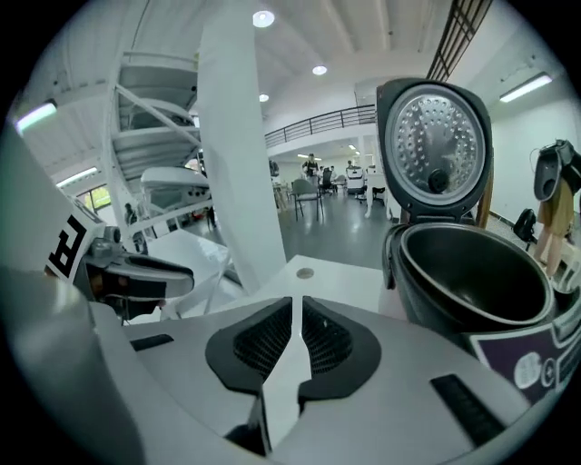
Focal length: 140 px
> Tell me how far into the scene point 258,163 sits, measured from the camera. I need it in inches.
around 24.1 inches
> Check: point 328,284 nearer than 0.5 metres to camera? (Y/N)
Y
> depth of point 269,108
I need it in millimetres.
around 4924 millimetres
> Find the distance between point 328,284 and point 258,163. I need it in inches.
around 24.1 inches
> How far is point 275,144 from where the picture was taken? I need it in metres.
around 5.903 metres
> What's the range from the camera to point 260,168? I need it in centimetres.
around 63.2 centimetres
